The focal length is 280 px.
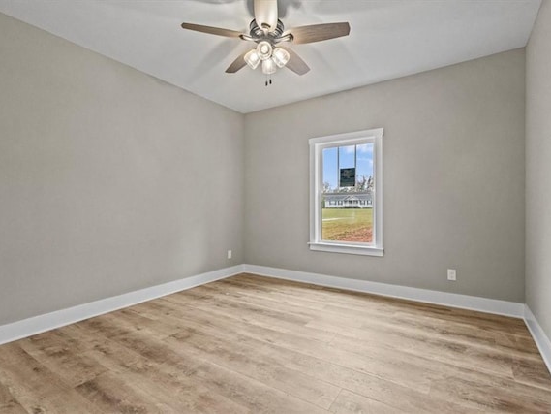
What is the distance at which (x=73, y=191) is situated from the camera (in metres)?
2.86

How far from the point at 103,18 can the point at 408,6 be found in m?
2.63

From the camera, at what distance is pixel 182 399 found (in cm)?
170

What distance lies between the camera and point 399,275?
11.7 ft

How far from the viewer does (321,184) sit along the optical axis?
14.3 feet

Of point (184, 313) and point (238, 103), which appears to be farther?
point (238, 103)

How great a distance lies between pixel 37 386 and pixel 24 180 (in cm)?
172

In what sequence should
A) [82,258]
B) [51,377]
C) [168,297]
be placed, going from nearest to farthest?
[51,377] < [82,258] < [168,297]

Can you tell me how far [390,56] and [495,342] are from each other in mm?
2935

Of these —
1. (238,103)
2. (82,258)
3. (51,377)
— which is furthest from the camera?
(238,103)

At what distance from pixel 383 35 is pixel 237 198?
318 centimetres

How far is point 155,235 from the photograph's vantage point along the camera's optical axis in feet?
11.9

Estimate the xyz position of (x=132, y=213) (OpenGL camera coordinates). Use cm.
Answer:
(-172, -8, -337)

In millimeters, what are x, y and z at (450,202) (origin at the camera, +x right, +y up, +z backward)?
(2028, 56, -3247)

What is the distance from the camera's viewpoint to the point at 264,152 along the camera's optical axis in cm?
479

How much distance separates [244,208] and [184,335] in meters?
2.73

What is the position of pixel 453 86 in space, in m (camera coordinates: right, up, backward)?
(2.05, 1.38, -3.23)

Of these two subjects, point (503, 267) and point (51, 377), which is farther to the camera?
point (503, 267)

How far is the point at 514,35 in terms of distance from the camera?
8.81 ft

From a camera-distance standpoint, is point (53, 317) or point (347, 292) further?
point (347, 292)

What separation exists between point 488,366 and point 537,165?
171cm

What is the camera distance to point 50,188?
2.70 metres

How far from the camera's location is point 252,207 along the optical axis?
4938 millimetres
